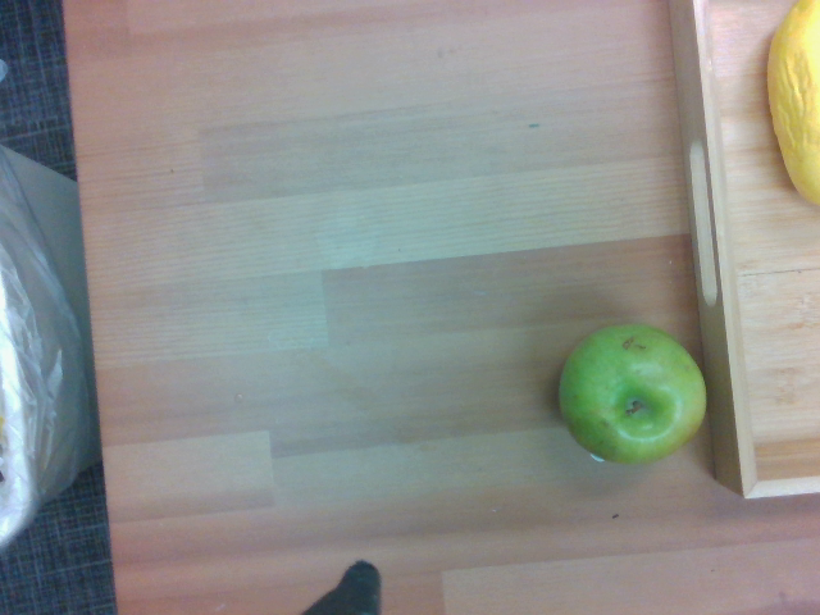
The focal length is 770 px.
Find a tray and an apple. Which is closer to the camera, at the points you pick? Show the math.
Tray: at (705, 256), depth ≈ 42.0 cm
Apple: at (631, 393), depth ≈ 37.2 cm
Comparison: 37.2 < 42.0
Answer: apple
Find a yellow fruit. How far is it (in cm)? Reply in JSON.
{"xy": [797, 108], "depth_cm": 40.9}
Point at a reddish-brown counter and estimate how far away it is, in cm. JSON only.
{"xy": [386, 256], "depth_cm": 43.9}
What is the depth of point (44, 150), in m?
1.202
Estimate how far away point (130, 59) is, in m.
0.446
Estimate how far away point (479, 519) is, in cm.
43.3
